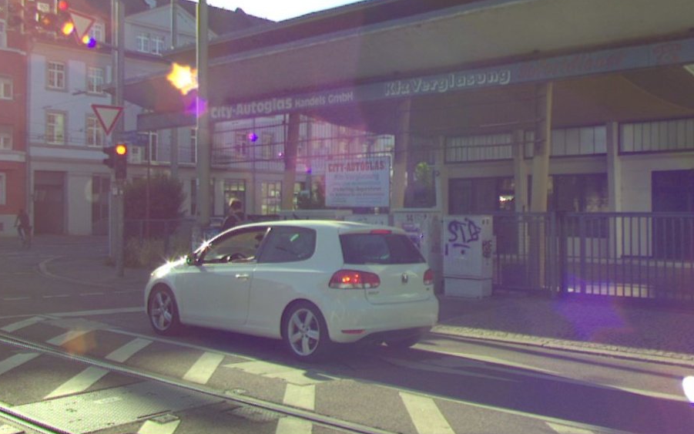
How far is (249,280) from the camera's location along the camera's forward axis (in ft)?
27.9

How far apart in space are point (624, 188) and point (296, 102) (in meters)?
11.7

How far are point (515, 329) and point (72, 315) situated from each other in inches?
260

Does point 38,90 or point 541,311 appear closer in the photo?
point 541,311

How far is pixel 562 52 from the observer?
517 inches

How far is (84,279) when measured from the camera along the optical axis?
18.9m

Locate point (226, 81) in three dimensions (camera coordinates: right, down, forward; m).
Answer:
(-2.89, -3.16, 18.39)

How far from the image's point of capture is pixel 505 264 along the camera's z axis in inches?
532

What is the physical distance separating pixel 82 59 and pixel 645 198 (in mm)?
44969

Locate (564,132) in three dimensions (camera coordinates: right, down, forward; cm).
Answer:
(714, -269, 2499)

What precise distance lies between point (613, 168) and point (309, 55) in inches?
471

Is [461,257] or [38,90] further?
[38,90]

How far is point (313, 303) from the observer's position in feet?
25.7

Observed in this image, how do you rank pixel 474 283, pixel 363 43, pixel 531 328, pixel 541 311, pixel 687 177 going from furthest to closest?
pixel 687 177 > pixel 363 43 > pixel 474 283 > pixel 541 311 > pixel 531 328

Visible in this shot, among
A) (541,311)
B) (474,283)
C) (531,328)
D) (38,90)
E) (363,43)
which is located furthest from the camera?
(38,90)

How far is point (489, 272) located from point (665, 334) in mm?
4047

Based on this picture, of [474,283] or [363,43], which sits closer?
[474,283]

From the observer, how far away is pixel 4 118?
170ft

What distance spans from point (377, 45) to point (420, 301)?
303 inches

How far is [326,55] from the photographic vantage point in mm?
15791

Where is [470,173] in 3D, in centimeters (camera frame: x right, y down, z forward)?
(449, -155, 2771)

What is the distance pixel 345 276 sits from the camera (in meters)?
7.83

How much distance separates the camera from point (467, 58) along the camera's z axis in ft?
47.7
